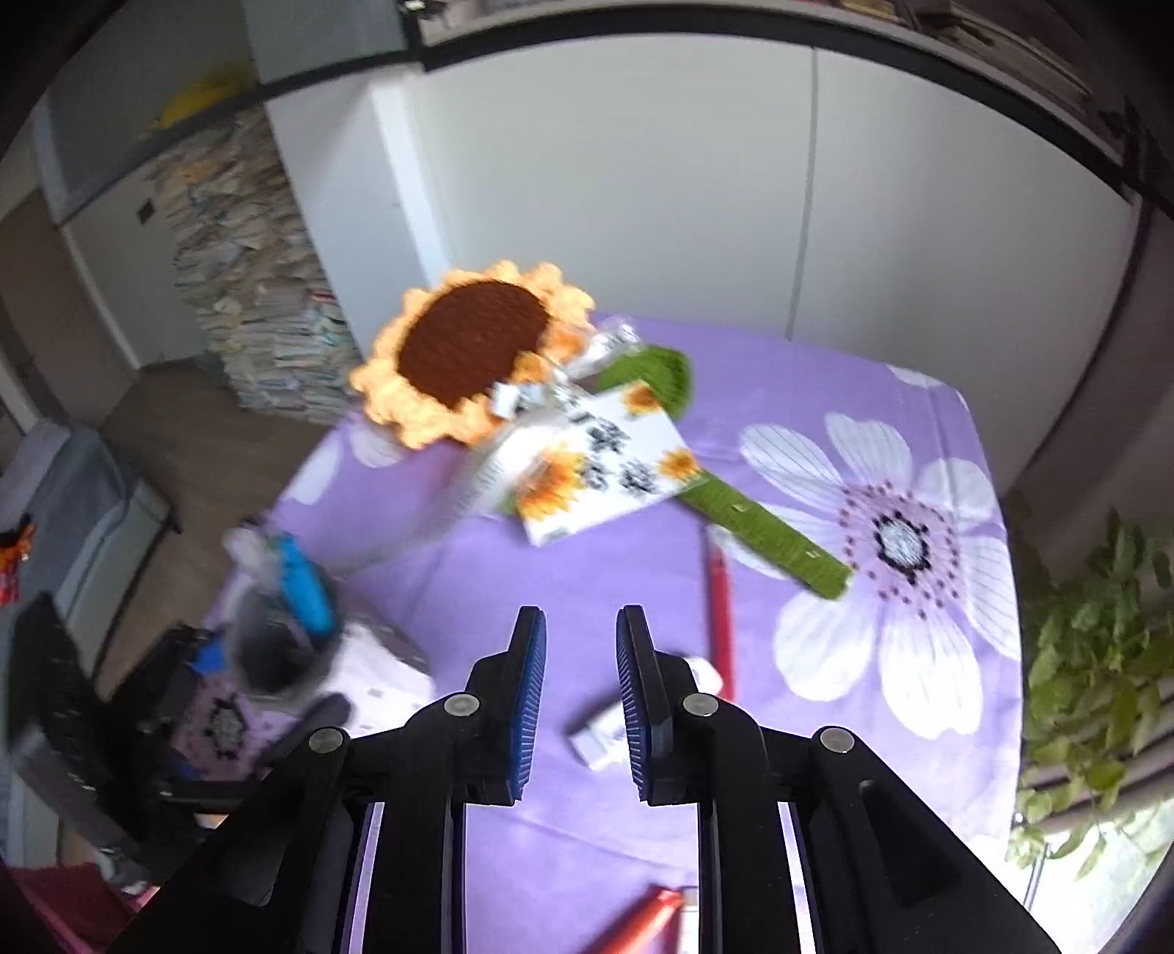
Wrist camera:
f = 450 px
Operator: So how far is the red pen at <715, 558> from the card at <621, 455>? Answer in inches. Reply in plain English.
Robot: About 3.3 inches, straight-line.
Operator: is the card thinner than 2 inches across
Return a boolean.
Robot: False
Operator: How far is the card from where the picture was taken? Answer in inches. Reply in plain English.
Robot: Depth: 10.9 inches.
